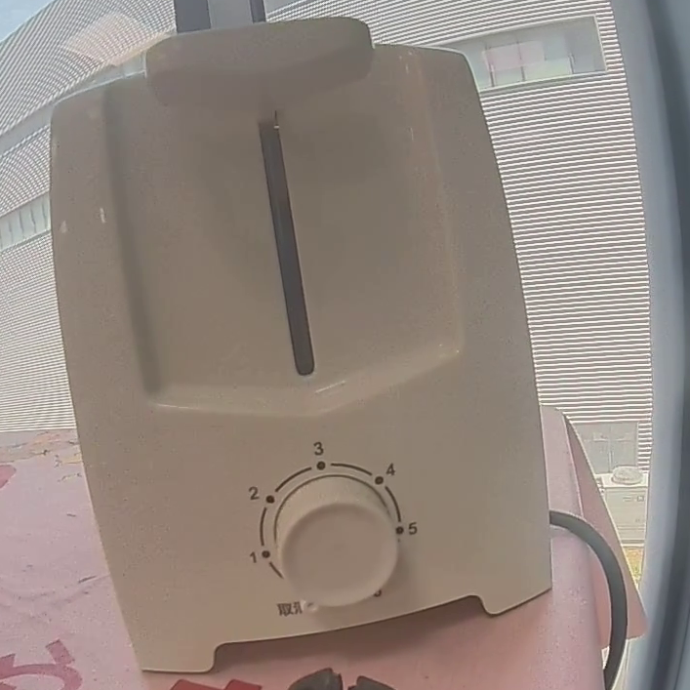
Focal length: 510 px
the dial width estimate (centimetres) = 2.9
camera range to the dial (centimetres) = 11.6
